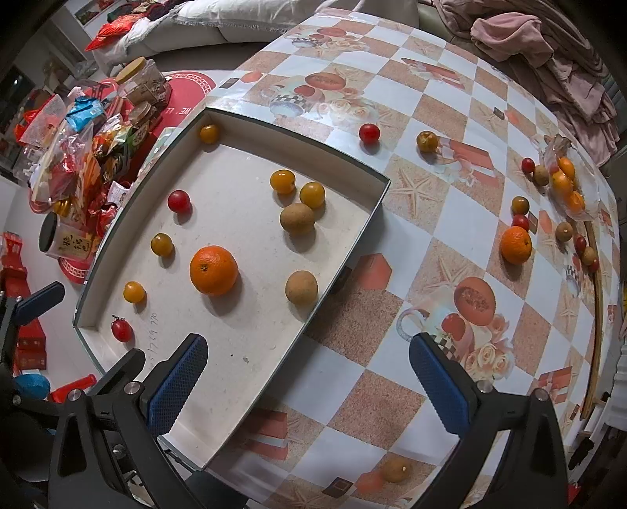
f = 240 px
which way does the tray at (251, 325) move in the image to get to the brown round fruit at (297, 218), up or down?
up
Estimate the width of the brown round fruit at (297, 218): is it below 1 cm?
no
